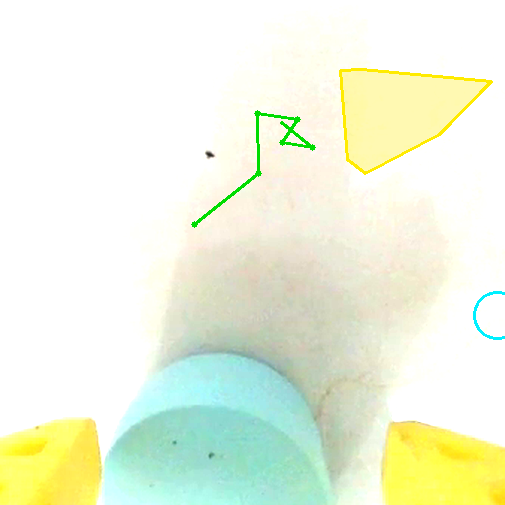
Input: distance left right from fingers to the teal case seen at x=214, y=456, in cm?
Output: Best guess: 0.4 centimetres to the left.
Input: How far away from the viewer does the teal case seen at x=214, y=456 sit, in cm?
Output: Maybe 9.5 centimetres.
